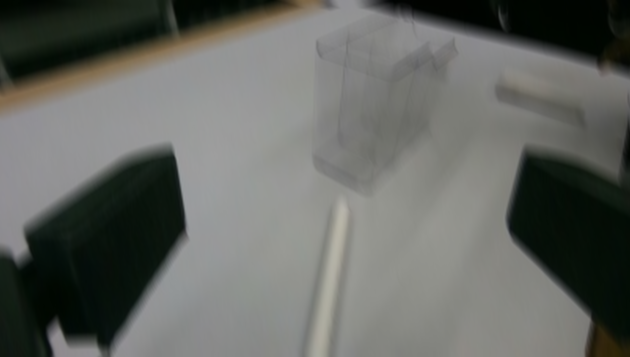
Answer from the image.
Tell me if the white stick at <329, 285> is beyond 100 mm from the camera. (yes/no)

yes

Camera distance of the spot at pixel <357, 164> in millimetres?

274

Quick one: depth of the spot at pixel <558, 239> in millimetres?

70

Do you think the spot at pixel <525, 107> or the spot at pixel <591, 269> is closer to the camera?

spot at pixel <591, 269>

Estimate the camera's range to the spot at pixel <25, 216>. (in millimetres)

250

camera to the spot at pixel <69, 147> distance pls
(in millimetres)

311

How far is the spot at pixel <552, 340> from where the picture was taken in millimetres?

193

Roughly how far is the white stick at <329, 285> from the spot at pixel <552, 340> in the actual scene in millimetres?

132

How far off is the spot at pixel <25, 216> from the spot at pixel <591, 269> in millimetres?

323

